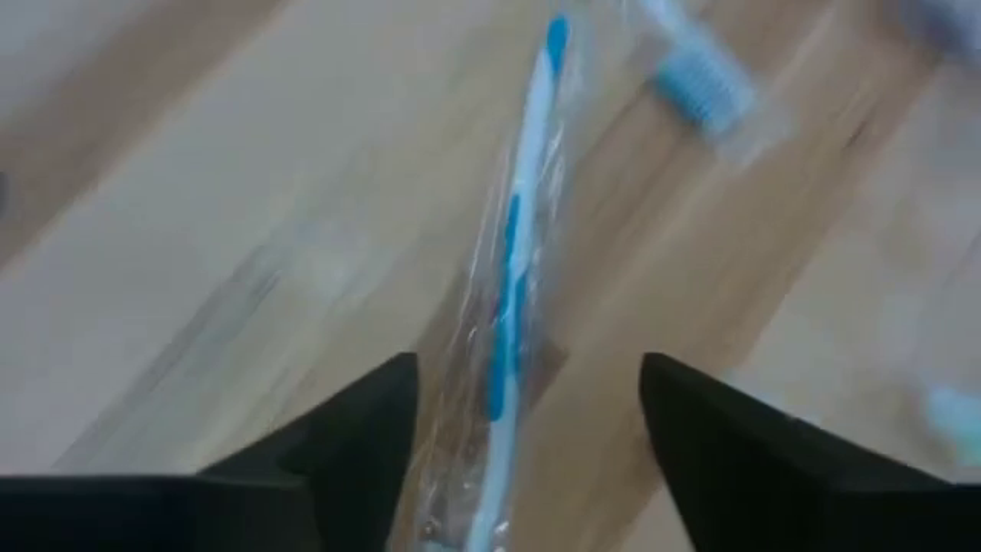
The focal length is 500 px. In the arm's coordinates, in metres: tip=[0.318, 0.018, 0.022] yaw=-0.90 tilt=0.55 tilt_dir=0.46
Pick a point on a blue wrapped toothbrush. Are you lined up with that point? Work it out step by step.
Blue wrapped toothbrush: pixel (514, 292)
Spot straight below the gripper: (513, 369)
Offset right in the picture ≈ 0.000 m
Offset up in the picture ≈ 0.023 m
Picture right, in the arm's axes = (cos(yaw), sin(yaw)) = (cos(-0.90), sin(-0.90)) = (0.622, -0.783)
Picture up, in the arm's axes = (-sin(yaw), cos(yaw)) = (0.783, 0.622)
Move = offset right × picture right + offset up × picture up = 0.000 × (0.622, -0.783) + 0.023 × (0.783, 0.622) = (0.018, 0.014) m
New position = tip + move = (0.318, 0.018) + (0.018, 0.014) = (0.336, 0.032) m
Distance to move = √(0.018² + 0.014²) = 0.023 m
Lined up (within 0.02 m)? 0.023 ≥ 0.02, so no
